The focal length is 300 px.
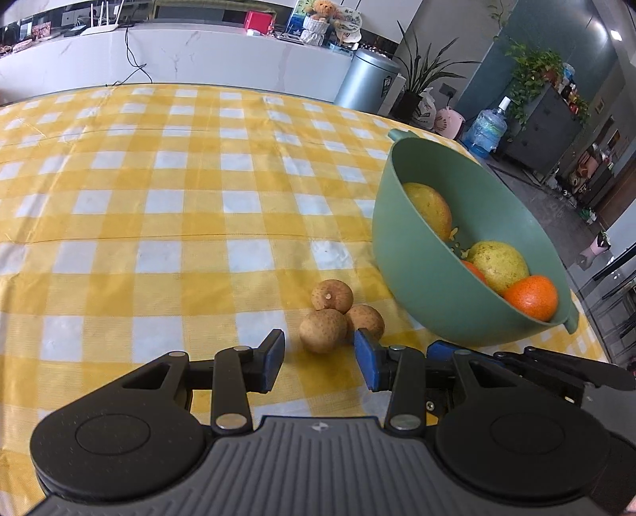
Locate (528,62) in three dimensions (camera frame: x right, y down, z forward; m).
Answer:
(1.733, -1.678, 1.544)

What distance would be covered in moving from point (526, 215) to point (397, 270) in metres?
0.186

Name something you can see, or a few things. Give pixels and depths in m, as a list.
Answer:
- green plastic colander bowl (410, 253): 0.171 m

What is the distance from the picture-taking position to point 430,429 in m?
0.059

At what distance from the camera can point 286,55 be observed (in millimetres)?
1263

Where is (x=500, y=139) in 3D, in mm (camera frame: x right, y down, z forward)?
(1655, -1151, 2167)

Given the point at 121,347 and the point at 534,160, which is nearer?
the point at 121,347

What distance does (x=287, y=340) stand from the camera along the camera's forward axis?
0.564ft

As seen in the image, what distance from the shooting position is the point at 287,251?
215 mm

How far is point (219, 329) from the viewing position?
16.2cm

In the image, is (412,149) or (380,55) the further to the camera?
(380,55)

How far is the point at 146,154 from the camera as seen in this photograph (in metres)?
0.228

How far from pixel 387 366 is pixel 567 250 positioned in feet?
8.481

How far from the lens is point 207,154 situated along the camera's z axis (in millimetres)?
254

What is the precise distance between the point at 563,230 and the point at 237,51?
2.912 m

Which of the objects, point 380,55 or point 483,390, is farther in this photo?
point 380,55

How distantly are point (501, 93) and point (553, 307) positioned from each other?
2791 millimetres

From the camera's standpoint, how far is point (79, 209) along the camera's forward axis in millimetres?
169
